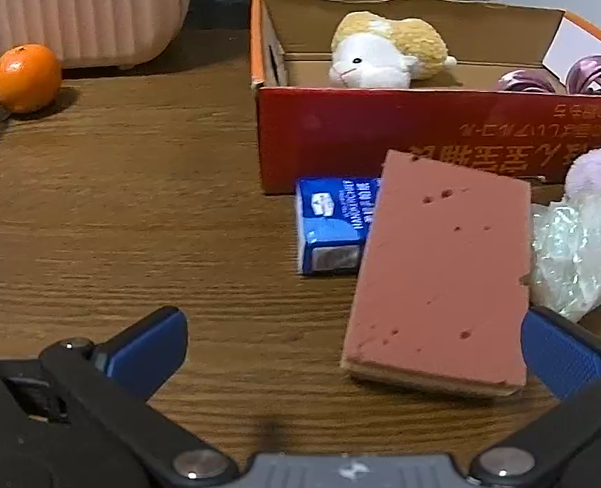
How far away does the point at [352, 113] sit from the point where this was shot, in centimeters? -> About 28.0 cm.
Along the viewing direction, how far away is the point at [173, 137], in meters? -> About 0.366 m.
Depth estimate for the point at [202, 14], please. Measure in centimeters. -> About 118.1 cm.
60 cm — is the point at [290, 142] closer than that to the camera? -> Yes.
